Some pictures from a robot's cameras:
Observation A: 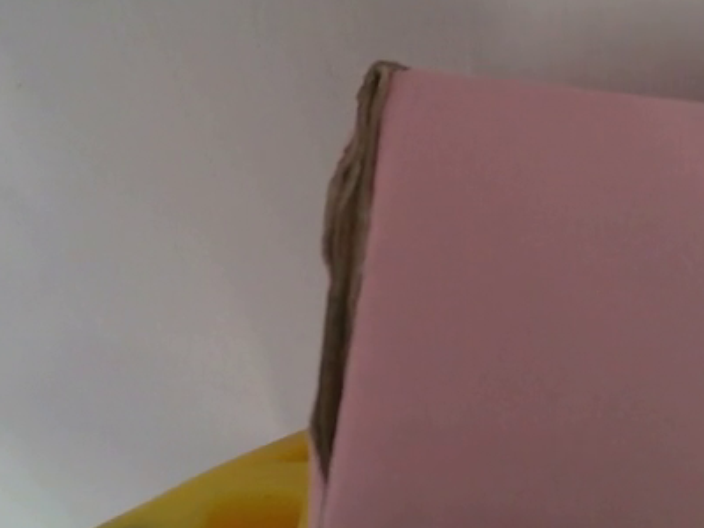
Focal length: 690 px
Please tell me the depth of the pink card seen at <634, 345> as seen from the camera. 57 mm
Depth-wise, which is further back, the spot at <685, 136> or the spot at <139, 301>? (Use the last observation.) The spot at <139, 301>
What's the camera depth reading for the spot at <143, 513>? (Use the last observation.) 71 mm
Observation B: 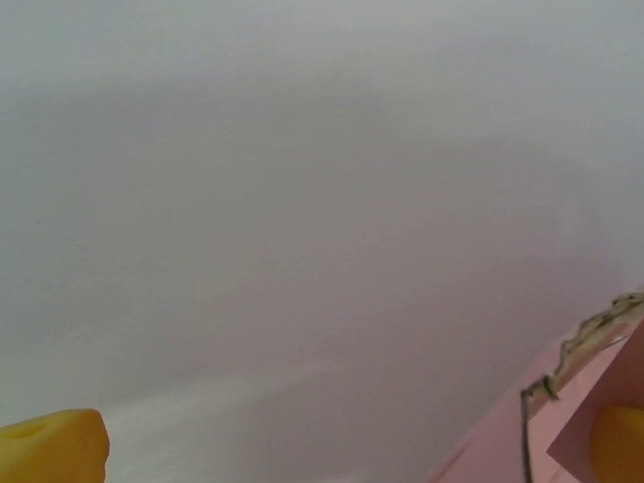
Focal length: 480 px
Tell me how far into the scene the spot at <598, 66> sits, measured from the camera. 323 mm
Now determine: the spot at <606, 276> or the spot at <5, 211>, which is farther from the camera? The spot at <606, 276>
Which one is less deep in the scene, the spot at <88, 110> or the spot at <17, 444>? The spot at <17, 444>
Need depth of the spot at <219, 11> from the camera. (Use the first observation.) 93 mm
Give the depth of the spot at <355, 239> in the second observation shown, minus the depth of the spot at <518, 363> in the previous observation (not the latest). 167 mm
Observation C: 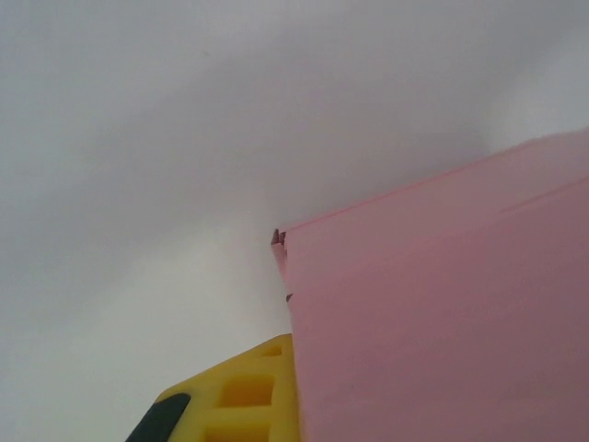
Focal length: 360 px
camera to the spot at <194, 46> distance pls 251 mm
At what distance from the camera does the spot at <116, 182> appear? 243 mm
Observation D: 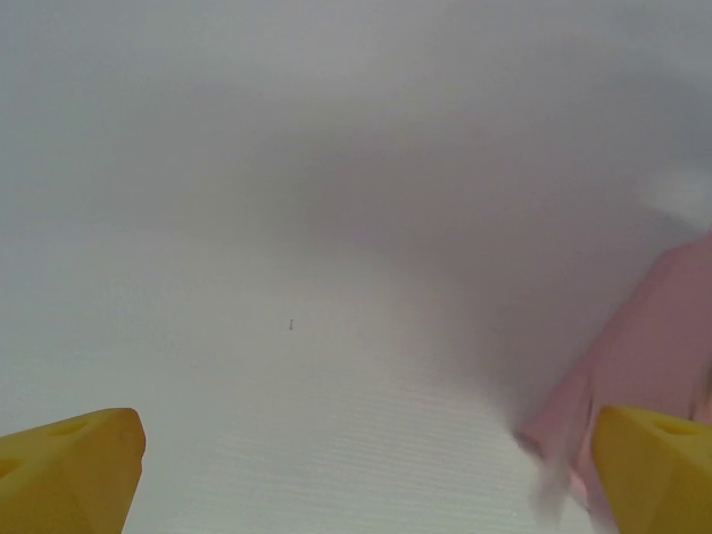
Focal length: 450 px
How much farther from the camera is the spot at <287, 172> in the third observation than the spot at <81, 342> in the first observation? 62 mm
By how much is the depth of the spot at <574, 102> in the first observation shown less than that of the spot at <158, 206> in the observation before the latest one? 176 mm
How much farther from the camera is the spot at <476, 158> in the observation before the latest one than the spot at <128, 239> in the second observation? 47 mm
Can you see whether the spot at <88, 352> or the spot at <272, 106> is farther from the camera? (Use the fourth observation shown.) The spot at <272, 106>
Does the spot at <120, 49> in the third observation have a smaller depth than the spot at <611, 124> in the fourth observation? Yes
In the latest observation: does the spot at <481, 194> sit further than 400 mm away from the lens No
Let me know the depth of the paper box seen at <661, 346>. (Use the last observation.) 268 mm
